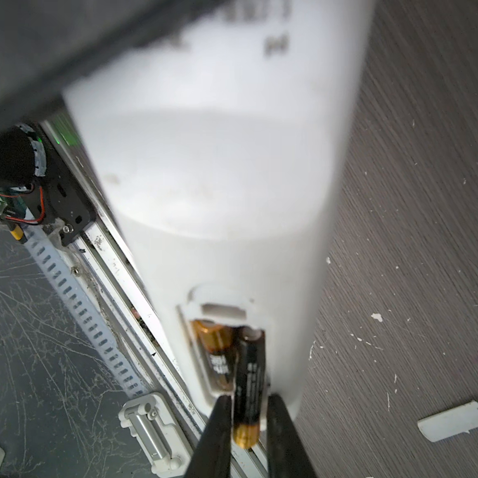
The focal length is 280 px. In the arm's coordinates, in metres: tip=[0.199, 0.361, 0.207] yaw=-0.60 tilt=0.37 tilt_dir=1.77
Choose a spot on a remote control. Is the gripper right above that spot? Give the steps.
Remote control: at (224, 171)
Going straight down, the gripper lands at: (247, 408)
Error right in the image ≈ 0.006 m, after correcting for the viewing angle (in raw pixels, the point is left of the landing spot)
Error up in the image ≈ 0.072 m
Image right, in the arm's axes = (cos(yaw), sin(yaw)) = (cos(-0.60), sin(-0.60)) = (0.825, -0.565)
Image up, in the arm's axes = (-sin(yaw), cos(yaw)) = (0.565, 0.825)
Move = error right × image right + error up × image up = 0.006 × (0.825, -0.565) + 0.072 × (0.565, 0.825) = (0.046, 0.056) m
New position = tip + move = (0.199, 0.361) + (0.046, 0.056) = (0.245, 0.417) m
Distance to move = √(0.046² + 0.056²) = 0.072 m
Lined up (within 0.02 m)? 0.072 ≥ 0.02, so no
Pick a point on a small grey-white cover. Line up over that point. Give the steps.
Small grey-white cover: at (453, 422)
Going straight down, the gripper lands at: (247, 408)
Error right in the image ≈ 0.155 m
Error up in the image ≈ -0.141 m
Image right, in the arm's axes = (cos(yaw), sin(yaw)) = (cos(-0.60), sin(-0.60)) = (0.825, -0.565)
Image up, in the arm's axes = (-sin(yaw), cos(yaw)) = (0.565, 0.825)
Move = error right × image right + error up × image up = 0.155 × (0.825, -0.565) + (-0.141) × (0.565, 0.825) = (0.048, -0.204) m
New position = tip + move = (0.199, 0.361) + (0.048, -0.204) = (0.247, 0.157) m
Distance to move = √(0.048² + (-0.204)²) = 0.210 m
Lined up to begin with (within 0.02 m)? 0.210 ≥ 0.02, so no
